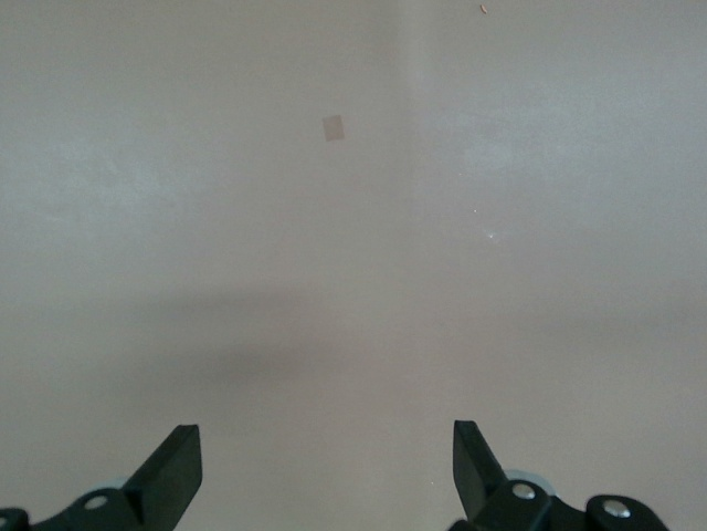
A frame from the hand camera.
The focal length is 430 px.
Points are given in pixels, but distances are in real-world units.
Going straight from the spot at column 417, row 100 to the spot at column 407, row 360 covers 33.9 cm.
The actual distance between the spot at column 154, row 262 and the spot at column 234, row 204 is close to 13.7 cm.
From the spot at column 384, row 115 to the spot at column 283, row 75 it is 13.6 cm.
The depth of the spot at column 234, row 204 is 55.9 cm.
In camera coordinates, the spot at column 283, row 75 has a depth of 53.4 cm.
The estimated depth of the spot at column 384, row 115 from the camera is 53.8 cm.
